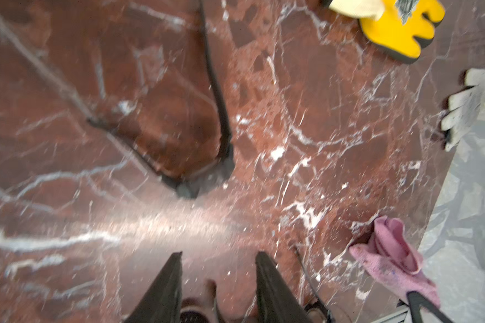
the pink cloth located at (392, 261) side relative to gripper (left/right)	Right.
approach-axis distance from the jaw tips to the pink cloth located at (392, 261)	0.147 m.
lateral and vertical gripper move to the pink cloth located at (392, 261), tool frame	0.300 m to the right and 0.209 m down.
